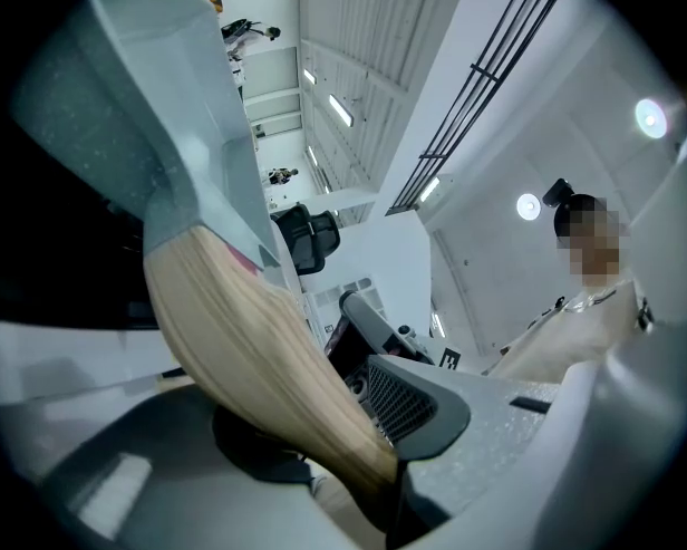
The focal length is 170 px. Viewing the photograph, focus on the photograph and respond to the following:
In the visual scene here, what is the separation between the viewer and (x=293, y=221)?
1100mm

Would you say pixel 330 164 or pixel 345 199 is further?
pixel 330 164

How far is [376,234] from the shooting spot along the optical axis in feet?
11.242

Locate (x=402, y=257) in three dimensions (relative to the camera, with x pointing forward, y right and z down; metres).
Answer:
(3.440, 1.239, -0.381)

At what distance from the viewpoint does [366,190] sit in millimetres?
2609

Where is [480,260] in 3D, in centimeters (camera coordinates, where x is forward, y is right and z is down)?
(421.6, 408.6, -44.5)

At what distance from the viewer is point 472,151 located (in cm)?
235.3

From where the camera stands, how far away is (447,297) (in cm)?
597.5

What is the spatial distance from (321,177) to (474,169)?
4028 mm

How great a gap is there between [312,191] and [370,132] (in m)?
2.704

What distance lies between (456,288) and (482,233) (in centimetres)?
225.7

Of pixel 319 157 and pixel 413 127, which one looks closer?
pixel 413 127

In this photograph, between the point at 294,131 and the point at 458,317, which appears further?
the point at 458,317

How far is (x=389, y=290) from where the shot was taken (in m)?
3.271

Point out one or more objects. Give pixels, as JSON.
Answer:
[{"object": "wooden handle", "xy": [257, 351]}]

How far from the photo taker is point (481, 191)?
335.7 centimetres

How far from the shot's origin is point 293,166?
4689mm

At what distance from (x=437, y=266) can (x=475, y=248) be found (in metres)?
1.932
